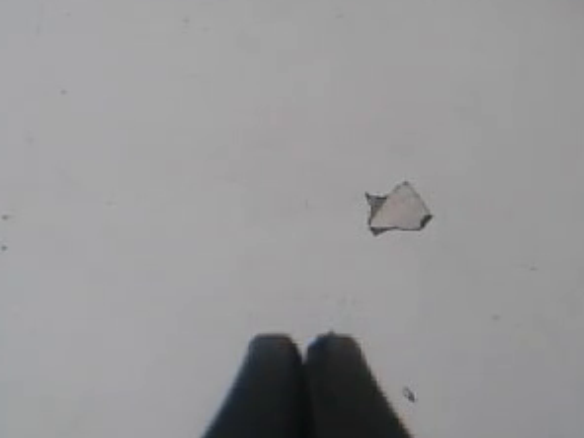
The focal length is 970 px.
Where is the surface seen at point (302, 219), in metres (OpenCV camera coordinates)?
(0.004, 0.000, 0.321)

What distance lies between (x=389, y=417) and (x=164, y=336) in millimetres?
206

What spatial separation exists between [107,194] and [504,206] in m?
0.135

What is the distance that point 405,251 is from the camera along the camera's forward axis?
0.307 meters

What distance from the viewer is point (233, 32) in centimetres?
39.6

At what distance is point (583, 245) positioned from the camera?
301 mm

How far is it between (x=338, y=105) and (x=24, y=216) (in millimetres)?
119

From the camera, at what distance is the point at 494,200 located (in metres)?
0.317

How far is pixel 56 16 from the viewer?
0.419 meters

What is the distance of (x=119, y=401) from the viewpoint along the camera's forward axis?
0.281 metres

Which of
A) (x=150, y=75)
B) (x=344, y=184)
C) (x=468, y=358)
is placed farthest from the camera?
(x=150, y=75)

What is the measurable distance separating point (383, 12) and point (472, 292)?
5.85 inches

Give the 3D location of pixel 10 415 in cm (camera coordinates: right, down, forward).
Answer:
(-8.0, 5.6, 28.3)

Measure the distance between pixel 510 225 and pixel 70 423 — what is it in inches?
5.74

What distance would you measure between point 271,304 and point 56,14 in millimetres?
194

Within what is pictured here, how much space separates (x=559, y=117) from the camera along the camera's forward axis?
341 mm

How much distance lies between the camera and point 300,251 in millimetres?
312

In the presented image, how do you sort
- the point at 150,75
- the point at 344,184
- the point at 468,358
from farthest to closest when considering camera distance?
the point at 150,75
the point at 344,184
the point at 468,358

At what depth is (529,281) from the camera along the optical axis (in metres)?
0.294

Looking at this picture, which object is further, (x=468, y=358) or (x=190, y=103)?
(x=190, y=103)

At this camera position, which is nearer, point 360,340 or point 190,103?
point 360,340

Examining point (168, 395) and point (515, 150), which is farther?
point (515, 150)

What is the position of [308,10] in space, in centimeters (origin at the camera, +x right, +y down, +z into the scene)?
(0.7, -8.7, 40.1)
